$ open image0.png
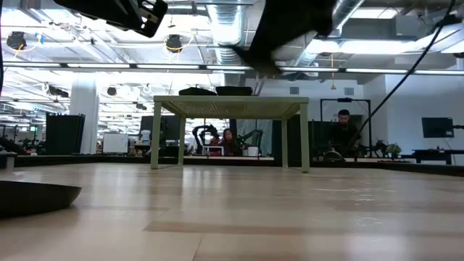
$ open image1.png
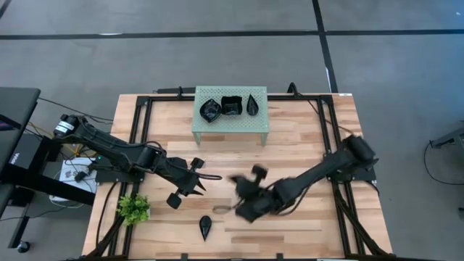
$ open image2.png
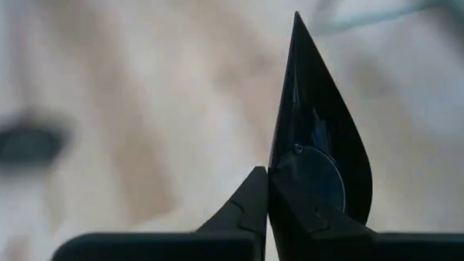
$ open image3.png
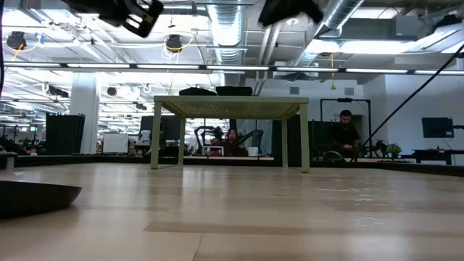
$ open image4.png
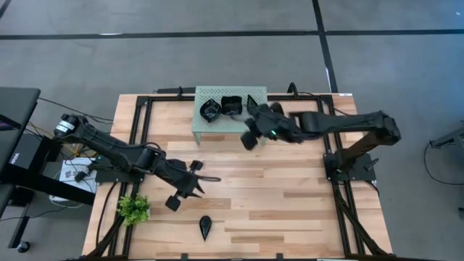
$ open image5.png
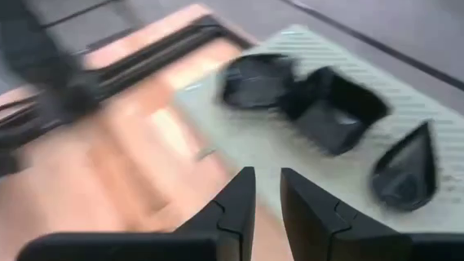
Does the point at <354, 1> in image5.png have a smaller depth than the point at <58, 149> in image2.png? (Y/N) N.
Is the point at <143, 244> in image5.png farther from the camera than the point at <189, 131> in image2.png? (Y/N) N.
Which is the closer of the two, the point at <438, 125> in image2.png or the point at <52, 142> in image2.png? point at <52, 142> in image2.png
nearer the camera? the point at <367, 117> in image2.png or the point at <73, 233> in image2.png point at <73, 233> in image2.png
